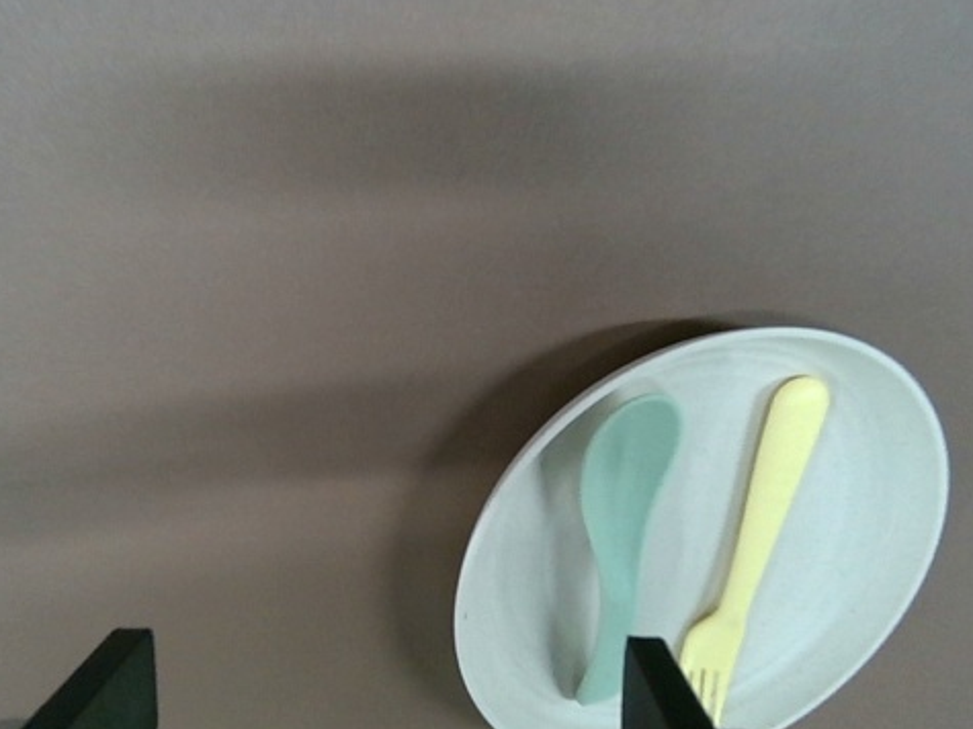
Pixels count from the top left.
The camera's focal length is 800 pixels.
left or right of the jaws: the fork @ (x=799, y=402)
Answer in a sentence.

The fork @ (x=799, y=402) lies to the gripper's right.

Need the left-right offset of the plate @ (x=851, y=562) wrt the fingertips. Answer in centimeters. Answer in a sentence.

Centering the tool tip on the plate @ (x=851, y=562) calls for a sideways translation of 18.2 cm right.

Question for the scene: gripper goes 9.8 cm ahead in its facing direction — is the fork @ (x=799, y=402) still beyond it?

Yes.

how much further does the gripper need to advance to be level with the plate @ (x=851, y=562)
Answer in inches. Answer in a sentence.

Looking down the gripper's axis, the fingertips are behind the plate @ (x=851, y=562) by 6.5 in.

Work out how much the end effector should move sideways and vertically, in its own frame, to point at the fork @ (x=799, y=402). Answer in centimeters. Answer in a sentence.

To line the gripper up with the fork @ (x=799, y=402) in its own frame, it should move 14.1 cm right and 4.3 cm up.

